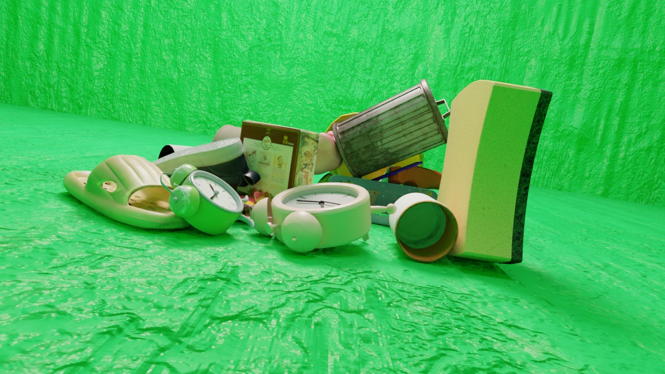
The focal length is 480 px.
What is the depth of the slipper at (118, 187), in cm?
65.6
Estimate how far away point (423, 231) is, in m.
0.627
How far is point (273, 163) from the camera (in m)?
0.731
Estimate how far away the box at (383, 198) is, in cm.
87.3
